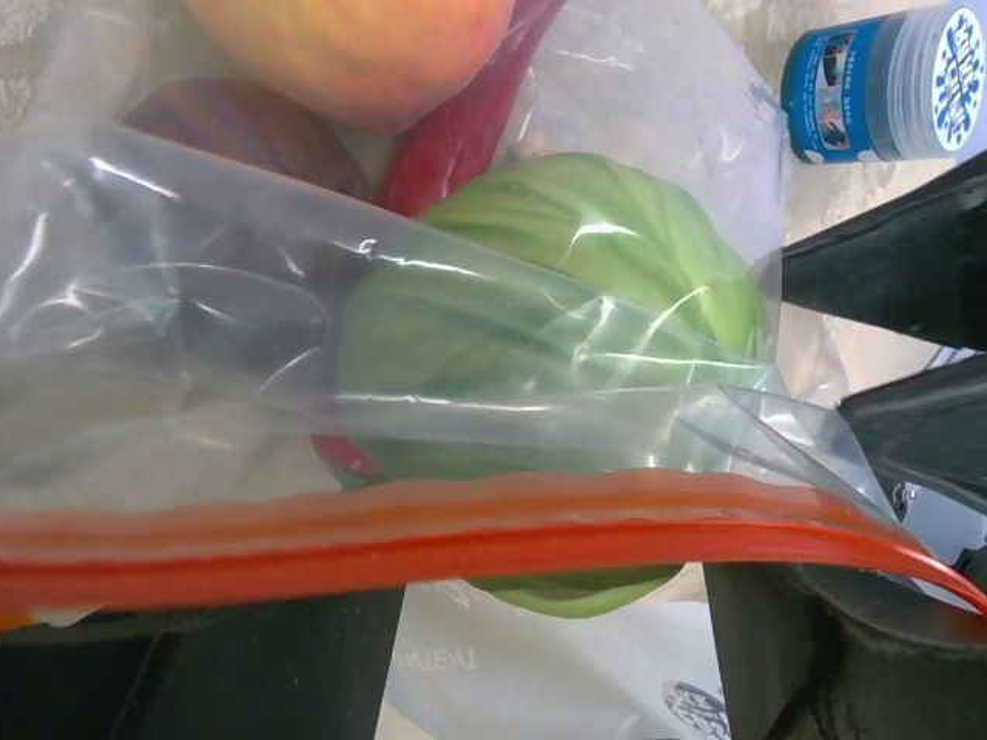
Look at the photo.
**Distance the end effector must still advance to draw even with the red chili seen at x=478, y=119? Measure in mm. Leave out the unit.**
97

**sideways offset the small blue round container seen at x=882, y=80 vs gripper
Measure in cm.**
right: 13.2

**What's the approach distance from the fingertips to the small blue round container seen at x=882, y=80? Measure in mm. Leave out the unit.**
201

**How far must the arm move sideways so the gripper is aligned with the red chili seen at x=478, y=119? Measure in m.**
left: 0.024

